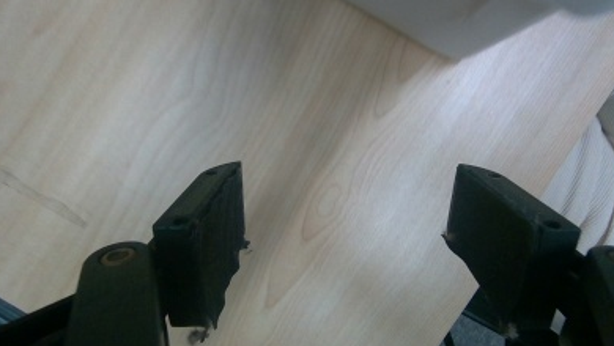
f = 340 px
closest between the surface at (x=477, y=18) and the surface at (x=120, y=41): The surface at (x=477, y=18)
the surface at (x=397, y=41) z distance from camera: 22.8 centimeters
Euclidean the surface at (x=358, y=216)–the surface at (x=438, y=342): 10.9 centimeters
